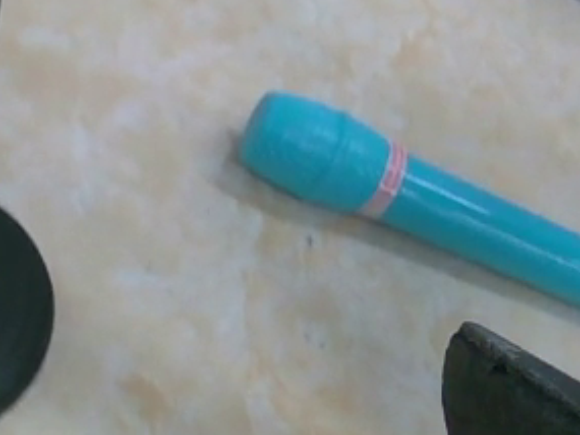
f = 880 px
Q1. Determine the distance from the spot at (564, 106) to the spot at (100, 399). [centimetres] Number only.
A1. 35.2

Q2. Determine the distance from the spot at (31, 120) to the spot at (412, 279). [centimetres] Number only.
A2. 19.4

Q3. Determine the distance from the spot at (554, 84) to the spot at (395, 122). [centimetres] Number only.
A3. 13.3

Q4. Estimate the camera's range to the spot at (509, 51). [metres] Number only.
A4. 0.565

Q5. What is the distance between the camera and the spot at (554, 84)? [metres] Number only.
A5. 0.563

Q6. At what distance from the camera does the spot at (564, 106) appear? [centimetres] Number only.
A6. 55.5

